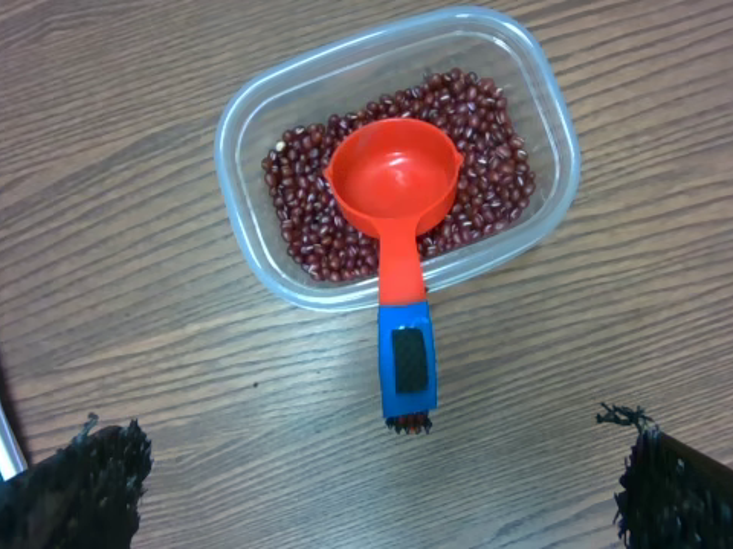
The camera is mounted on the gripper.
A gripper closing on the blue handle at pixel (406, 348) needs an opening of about 23 millimeters.
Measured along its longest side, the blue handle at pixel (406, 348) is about 44 millimeters.
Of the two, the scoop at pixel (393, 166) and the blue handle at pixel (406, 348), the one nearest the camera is the blue handle.
